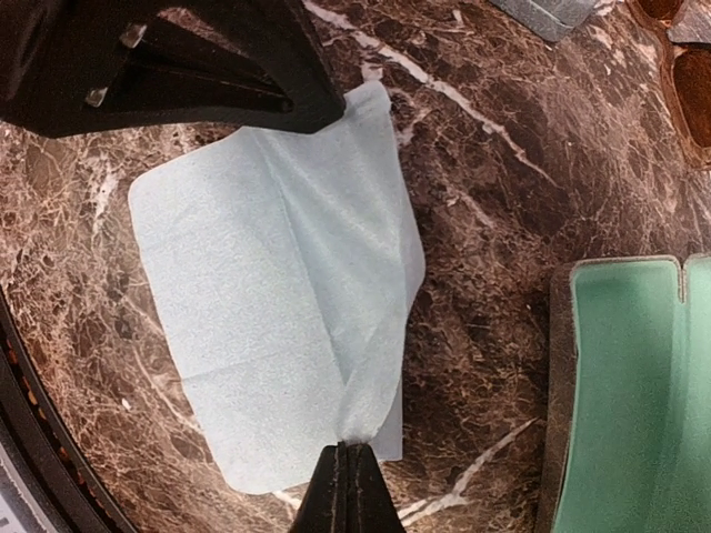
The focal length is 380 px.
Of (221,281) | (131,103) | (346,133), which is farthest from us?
(221,281)

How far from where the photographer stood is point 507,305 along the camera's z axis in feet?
0.45

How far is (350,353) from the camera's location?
0.14 m

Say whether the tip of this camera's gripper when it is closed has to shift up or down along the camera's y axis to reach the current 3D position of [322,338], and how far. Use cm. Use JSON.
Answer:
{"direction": "up", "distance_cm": 2.6}

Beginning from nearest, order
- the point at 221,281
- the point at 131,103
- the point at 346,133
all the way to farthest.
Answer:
the point at 131,103, the point at 346,133, the point at 221,281

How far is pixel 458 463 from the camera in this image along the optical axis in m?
0.13

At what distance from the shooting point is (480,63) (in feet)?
0.47

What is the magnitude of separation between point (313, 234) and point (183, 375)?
2.95 inches

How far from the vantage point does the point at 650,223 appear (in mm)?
138

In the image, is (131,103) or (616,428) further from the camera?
(616,428)

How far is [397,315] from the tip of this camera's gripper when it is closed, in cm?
5.2

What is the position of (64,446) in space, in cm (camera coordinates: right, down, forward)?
(-13.4, 8.6, 13.4)

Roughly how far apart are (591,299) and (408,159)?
0.308 feet

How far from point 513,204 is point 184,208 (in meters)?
0.13

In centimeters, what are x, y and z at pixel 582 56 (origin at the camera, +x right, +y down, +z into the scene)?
(11.6, -10.4, 14.2)

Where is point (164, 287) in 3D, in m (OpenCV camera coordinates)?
(-0.071, 0.008, 0.138)

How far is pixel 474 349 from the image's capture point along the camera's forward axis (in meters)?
0.14

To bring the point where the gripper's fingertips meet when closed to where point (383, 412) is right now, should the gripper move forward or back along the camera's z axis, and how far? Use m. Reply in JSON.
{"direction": "forward", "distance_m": 0.034}

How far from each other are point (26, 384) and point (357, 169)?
0.623ft

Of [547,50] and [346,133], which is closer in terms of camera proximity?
[346,133]

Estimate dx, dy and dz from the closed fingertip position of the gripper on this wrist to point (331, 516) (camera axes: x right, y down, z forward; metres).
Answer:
(-0.003, -0.004, -0.031)

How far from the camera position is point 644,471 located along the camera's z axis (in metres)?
0.12

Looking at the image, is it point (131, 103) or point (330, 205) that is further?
point (330, 205)

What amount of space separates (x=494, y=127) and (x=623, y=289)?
0.09m

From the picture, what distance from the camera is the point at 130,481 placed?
0.439ft

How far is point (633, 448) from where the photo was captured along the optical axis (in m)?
0.13

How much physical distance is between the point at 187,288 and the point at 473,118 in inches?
5.19
